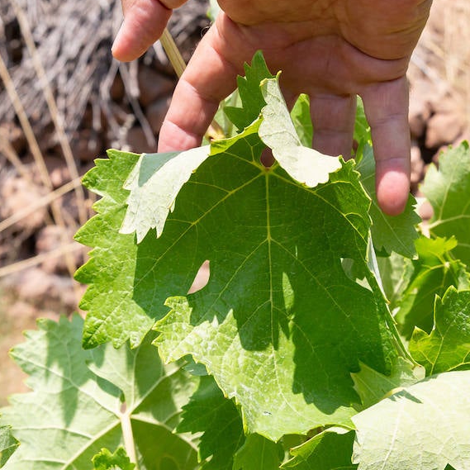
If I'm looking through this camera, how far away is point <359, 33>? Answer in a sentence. Point <359, 33> sits about 48.9cm away.
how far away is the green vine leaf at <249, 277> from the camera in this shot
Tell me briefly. Around 39.9cm.
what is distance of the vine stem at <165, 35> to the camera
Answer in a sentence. It's about 45.9cm away.
